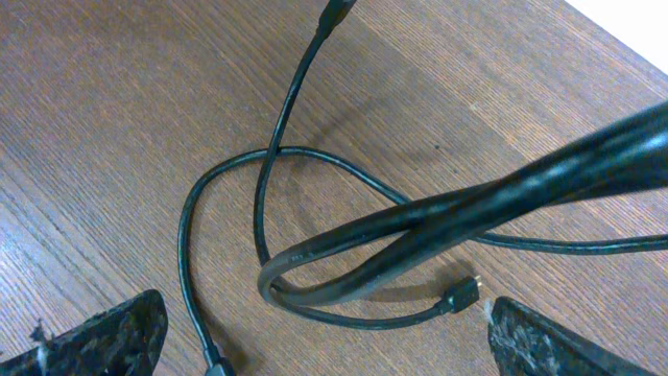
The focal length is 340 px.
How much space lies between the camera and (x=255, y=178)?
0.222 m

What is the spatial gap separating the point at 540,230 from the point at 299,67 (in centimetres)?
20.2

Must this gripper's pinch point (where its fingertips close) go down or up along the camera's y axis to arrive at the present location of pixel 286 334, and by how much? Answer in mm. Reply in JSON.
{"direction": "down", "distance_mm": 50}

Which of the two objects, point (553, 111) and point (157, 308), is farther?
point (553, 111)

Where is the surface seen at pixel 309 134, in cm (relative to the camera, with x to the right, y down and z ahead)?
(-1.5, -3.7, 23.4)

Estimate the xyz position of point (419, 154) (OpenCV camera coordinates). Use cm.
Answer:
(6.1, -2.3, 23.5)

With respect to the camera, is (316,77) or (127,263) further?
(316,77)

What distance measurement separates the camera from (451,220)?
6.8 centimetres

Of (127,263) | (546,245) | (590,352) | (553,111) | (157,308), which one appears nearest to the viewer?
(590,352)

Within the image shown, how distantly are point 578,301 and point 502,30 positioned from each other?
0.687ft

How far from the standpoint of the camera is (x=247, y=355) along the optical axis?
190mm

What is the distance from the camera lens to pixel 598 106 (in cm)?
25.8

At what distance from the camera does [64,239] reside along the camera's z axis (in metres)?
0.202

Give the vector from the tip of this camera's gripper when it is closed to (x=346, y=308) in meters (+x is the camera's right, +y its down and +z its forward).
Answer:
(0.009, 0.037, 0.106)

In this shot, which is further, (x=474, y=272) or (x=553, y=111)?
(x=553, y=111)

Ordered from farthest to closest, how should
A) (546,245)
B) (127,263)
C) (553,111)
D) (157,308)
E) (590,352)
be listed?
(553,111)
(546,245)
(127,263)
(157,308)
(590,352)

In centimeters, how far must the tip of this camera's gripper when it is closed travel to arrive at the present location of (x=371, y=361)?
12.1

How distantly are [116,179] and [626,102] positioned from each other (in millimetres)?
375

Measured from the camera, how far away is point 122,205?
0.691 ft

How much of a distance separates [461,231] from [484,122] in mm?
207

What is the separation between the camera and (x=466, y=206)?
0.215 ft

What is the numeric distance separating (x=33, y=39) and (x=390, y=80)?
26.0 centimetres

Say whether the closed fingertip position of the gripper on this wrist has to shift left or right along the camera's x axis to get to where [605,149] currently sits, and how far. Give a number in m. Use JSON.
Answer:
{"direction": "right", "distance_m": 0.042}

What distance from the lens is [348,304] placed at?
20.1cm

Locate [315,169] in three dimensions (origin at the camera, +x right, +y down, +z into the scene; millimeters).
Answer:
(-10, -12, 227)

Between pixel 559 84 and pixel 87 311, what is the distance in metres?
0.358

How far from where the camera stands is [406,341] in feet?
0.651
